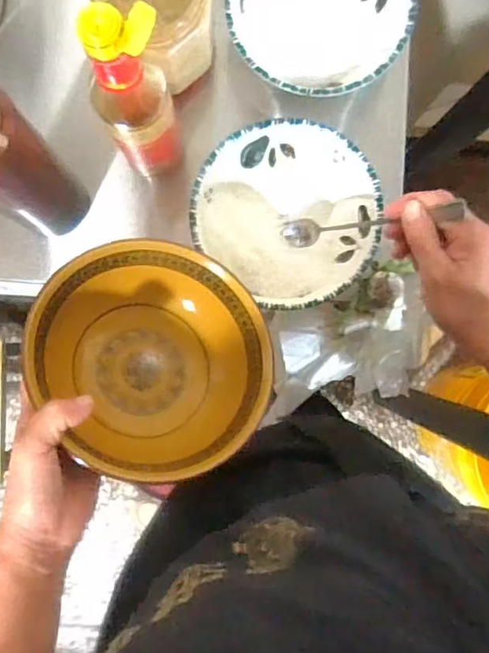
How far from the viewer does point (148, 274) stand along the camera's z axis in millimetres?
475

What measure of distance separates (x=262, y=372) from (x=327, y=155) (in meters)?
0.226

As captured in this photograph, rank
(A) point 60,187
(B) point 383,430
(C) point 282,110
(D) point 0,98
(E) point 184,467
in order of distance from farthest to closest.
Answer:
(B) point 383,430
(C) point 282,110
(A) point 60,187
(E) point 184,467
(D) point 0,98

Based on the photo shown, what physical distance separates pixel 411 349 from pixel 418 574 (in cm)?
46.9

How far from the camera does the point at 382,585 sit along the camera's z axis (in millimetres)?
242

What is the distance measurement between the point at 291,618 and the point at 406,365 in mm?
496

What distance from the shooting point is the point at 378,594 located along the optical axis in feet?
0.780

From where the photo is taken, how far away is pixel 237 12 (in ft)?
1.738

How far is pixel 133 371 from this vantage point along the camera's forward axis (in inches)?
18.49

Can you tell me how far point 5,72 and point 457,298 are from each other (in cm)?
56.0

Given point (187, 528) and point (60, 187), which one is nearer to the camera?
point (187, 528)

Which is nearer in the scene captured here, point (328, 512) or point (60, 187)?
point (328, 512)

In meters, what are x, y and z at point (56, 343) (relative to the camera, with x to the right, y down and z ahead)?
(-0.151, 0.014, 0.440)

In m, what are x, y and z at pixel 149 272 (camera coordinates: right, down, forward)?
(-0.083, -0.047, 0.475)

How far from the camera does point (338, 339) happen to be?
68.1 centimetres

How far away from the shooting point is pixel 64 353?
44.2cm

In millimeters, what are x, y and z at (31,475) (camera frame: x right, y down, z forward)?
(-139, 97, 359)

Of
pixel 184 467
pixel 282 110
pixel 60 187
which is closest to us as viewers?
pixel 184 467

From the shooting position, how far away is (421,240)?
1.341ft

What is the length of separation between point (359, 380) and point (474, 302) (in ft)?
1.252

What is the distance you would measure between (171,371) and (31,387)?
0.129 m

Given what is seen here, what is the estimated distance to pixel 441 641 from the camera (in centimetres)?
20.7
